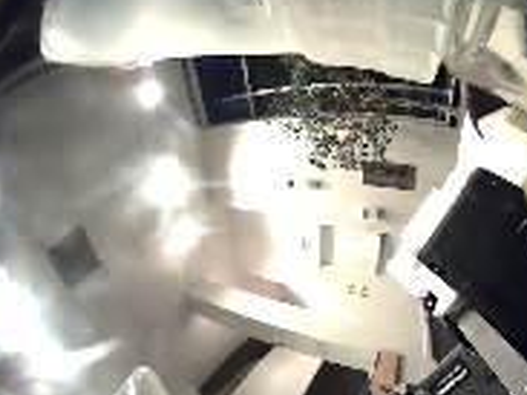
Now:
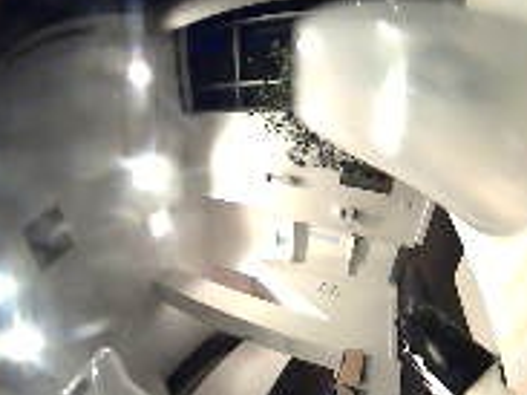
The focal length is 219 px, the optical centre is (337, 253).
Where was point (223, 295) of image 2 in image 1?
[252, 303]
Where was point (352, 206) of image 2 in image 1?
[376, 205]
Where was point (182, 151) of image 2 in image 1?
[201, 165]
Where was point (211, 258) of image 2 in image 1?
[238, 267]
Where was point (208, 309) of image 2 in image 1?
[239, 318]
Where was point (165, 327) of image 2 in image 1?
[197, 338]
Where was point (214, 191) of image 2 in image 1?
[236, 201]
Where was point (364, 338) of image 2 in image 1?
[396, 339]
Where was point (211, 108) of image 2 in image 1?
[226, 120]
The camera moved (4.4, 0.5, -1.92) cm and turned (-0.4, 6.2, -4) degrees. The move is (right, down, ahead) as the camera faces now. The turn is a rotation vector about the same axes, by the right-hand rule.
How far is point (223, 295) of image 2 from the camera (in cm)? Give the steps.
Same point in image 1: (252, 303)
Lens distortion: too large to triangulate
Estimated depth: about 330.2 cm
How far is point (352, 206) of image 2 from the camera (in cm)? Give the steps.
Same point in image 1: (376, 205)
Lens distortion: small
With the camera's turn undone = (376, 205) rotated by (0.4, -6.2, 4) degrees = (355, 206)
Parallax in x = 355 - 352 = 3 px, too small to triangulate
Estimated depth: about 308.3 cm
